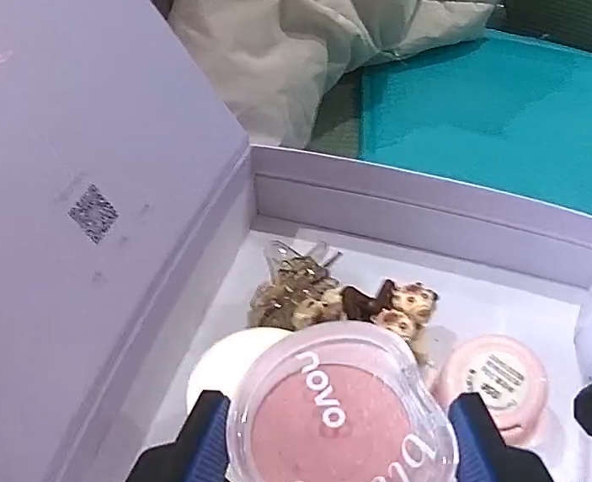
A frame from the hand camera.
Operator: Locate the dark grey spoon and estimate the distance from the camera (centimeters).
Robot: No dark grey spoon visible
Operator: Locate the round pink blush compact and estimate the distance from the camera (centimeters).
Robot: (346, 434), 10 centimetres
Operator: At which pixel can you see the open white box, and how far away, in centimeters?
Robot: (443, 217), 28 centimetres
